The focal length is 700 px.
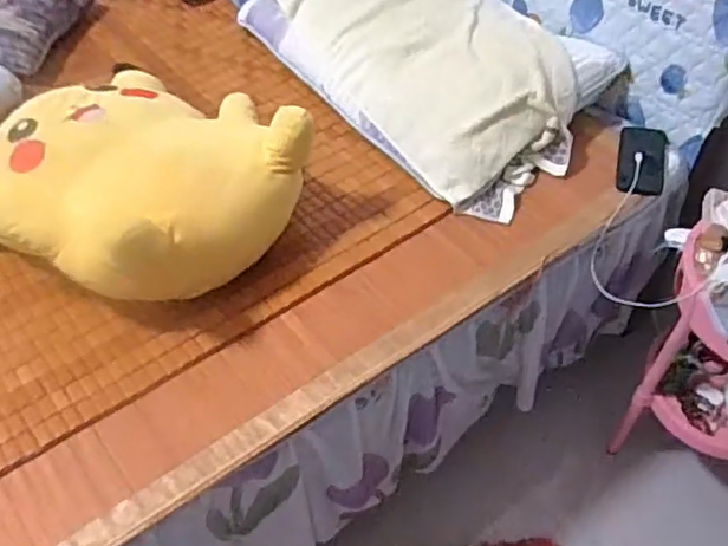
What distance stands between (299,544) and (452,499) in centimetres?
67.9

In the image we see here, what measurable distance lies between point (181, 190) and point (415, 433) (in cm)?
50.8

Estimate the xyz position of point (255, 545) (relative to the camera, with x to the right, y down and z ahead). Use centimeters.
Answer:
(-15.6, 39.6, 100.7)

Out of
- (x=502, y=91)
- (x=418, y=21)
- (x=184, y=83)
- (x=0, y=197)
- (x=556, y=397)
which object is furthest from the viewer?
(x=556, y=397)

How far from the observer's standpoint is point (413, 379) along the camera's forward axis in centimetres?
98.3

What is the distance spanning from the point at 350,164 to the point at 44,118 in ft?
1.493

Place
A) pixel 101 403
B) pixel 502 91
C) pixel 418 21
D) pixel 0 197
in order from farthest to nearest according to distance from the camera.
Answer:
pixel 418 21
pixel 502 91
pixel 0 197
pixel 101 403

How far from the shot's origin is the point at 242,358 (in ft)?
3.168

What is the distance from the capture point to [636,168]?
1129 mm

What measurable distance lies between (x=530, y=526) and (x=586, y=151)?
37.25 inches

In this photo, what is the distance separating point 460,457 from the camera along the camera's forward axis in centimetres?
164.4

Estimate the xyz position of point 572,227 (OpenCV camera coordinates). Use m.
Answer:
(0.321, -0.070, 1.057)

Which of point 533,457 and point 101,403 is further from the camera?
point 533,457

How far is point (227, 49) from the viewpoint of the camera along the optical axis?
4.769 feet

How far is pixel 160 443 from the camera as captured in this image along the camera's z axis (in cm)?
88.2

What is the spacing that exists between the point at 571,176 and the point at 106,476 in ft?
2.678

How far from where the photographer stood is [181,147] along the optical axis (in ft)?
3.336

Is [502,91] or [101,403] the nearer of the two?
[101,403]

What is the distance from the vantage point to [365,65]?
49.16 inches

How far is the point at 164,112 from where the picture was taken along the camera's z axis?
1094mm

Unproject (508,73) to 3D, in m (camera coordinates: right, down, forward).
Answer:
(0.239, -0.325, 1.155)

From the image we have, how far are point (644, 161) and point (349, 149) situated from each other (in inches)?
19.59

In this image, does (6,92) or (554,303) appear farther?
(6,92)
